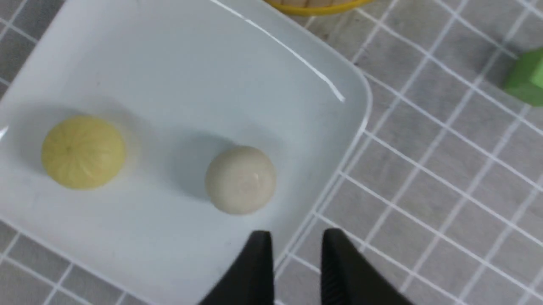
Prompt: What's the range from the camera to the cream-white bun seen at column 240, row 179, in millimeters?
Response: The depth is 261 mm.

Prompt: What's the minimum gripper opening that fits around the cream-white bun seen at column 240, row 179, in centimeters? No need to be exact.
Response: I'd put it at 5 cm.

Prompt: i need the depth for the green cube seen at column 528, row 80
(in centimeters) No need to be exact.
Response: Somewhere near 28 cm.

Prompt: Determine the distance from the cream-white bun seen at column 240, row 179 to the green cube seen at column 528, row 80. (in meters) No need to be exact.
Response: Roughly 0.22 m.

